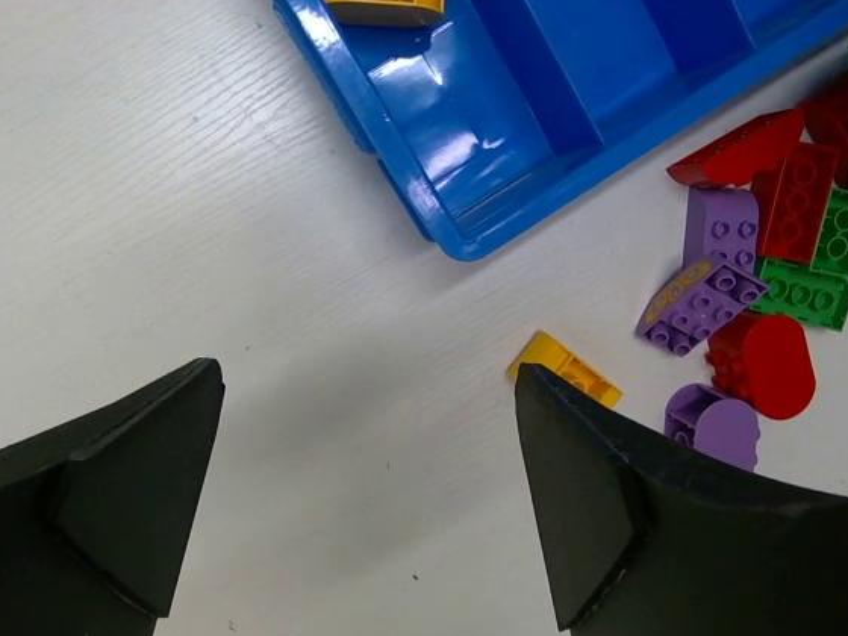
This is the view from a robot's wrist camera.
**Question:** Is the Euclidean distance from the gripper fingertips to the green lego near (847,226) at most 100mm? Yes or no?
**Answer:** no

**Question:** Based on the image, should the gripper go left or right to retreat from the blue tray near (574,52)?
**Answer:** left

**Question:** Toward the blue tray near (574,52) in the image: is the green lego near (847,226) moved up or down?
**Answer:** up

